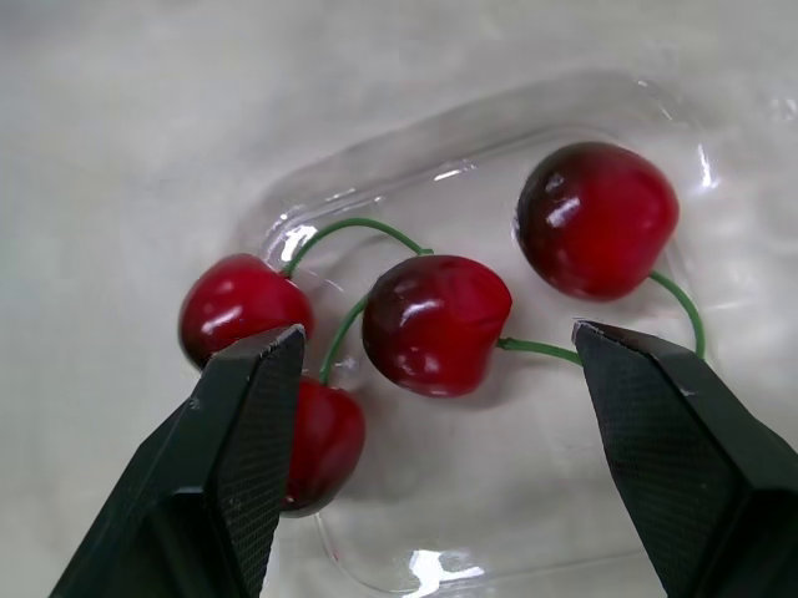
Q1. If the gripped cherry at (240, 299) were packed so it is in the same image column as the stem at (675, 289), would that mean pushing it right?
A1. yes

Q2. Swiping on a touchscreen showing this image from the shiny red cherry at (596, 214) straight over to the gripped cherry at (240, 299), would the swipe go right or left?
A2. left

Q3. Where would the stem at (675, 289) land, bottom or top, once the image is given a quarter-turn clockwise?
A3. bottom

